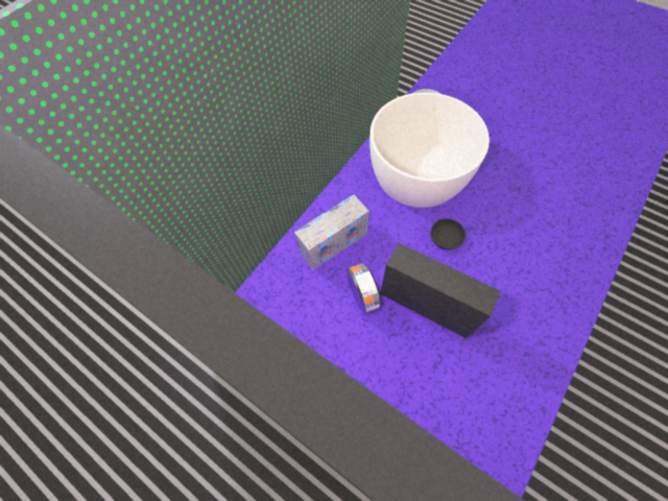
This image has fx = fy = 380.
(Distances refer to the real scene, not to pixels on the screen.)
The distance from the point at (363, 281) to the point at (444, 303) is 13.6 cm.
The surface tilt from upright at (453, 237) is 89 deg.
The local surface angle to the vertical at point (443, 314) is 0 deg.
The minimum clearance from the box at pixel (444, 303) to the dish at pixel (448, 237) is 9.5 cm.
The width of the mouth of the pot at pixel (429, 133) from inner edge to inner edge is 22.0 cm.
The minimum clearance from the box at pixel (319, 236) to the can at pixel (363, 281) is 5.7 cm.
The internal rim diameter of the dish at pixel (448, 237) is 6.6 cm.
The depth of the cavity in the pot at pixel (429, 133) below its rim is 11.4 cm.
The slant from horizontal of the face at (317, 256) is 90 deg.
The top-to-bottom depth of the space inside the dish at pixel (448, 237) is 1.6 cm.
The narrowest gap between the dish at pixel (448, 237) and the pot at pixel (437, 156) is 3.5 cm.
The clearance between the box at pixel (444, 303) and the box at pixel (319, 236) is 9.9 cm.
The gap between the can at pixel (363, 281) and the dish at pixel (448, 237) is 15.6 cm.
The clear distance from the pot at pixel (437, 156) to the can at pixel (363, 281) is 17.4 cm.
